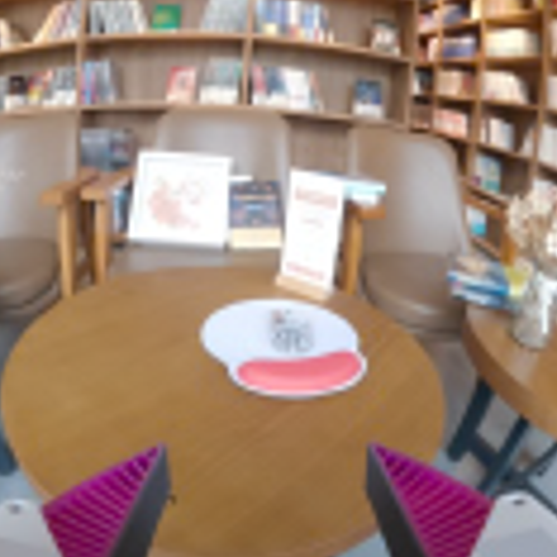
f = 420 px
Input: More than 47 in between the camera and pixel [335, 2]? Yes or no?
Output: Yes.
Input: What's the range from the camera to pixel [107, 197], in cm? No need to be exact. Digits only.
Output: 99
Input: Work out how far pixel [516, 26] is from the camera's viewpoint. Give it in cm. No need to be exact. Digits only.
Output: 233
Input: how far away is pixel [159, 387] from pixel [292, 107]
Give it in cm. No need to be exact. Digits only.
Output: 190
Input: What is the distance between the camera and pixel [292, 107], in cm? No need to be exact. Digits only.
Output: 206
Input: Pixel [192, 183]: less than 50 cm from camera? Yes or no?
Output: No.
